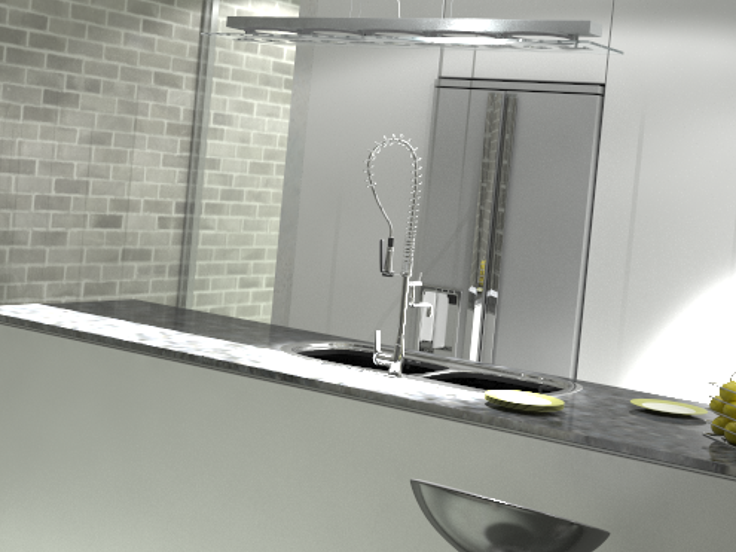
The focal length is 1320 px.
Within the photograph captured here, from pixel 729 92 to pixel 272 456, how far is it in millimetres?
2388

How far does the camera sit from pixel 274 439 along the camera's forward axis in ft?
13.0

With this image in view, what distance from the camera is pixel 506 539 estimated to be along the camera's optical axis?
9.53ft

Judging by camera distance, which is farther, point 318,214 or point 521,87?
point 318,214

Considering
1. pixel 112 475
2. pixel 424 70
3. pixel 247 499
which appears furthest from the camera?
pixel 424 70

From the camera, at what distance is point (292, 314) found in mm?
6210

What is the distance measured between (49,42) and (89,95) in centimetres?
39

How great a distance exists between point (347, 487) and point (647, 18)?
2487mm

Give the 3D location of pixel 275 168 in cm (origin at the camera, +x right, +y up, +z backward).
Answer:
(-49, 57, -703)

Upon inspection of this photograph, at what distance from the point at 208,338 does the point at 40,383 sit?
23.5 inches

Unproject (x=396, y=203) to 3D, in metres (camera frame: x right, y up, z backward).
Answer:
(0.12, 0.33, -5.91)

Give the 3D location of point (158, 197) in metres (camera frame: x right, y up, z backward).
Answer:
(-1.15, 0.43, -7.14)

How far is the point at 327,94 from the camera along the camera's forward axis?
6084 millimetres

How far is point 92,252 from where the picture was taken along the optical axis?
6.75m

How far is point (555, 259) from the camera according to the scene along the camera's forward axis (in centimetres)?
549

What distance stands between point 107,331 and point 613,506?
182 cm

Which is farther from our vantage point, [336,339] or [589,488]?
[336,339]

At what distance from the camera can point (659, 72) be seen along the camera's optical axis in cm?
529

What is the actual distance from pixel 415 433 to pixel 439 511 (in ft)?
2.44

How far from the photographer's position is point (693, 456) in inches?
131

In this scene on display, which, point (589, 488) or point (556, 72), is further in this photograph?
point (556, 72)

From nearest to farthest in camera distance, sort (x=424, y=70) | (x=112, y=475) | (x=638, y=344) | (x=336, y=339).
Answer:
(x=112, y=475)
(x=336, y=339)
(x=638, y=344)
(x=424, y=70)

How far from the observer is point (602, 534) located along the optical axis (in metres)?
2.97
